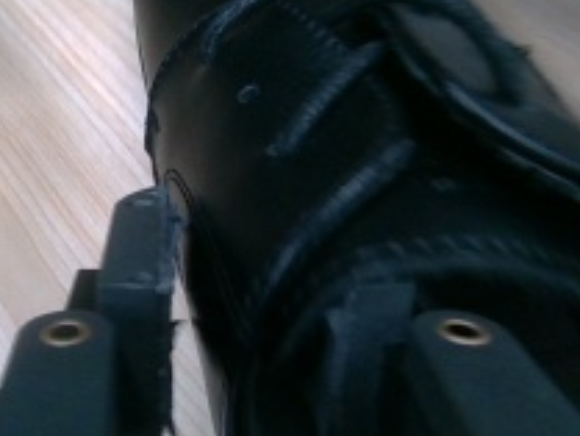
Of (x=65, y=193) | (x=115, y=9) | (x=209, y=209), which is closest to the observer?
(x=209, y=209)

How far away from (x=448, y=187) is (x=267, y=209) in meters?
0.025

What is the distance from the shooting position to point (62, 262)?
0.190 m

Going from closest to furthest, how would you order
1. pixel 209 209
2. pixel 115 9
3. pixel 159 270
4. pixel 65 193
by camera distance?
pixel 159 270 → pixel 209 209 → pixel 65 193 → pixel 115 9

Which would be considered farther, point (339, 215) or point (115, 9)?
point (115, 9)

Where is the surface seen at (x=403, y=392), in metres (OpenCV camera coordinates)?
(0.014, 0.021, 0.078)

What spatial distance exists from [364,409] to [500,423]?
2.2cm

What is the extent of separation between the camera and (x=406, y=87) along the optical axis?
96mm

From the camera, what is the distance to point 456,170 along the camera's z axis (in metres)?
0.091

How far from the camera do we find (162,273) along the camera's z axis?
0.076 meters

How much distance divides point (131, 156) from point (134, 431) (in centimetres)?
13.7

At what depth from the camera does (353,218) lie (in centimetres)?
8.6

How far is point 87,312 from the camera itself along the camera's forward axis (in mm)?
71

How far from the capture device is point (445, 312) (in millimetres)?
79

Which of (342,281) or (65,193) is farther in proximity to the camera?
(65,193)

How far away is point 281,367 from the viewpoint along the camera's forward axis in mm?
84

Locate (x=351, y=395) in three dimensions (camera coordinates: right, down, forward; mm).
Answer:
(7, 22, 79)

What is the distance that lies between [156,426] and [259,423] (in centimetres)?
1.4

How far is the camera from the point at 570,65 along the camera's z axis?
19.7 cm

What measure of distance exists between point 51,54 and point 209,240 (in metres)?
0.163

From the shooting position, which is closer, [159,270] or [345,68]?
[159,270]

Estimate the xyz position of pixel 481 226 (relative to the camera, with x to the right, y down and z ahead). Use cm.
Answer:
(2.5, 0.1, 8.7)

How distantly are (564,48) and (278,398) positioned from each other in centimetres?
16.1
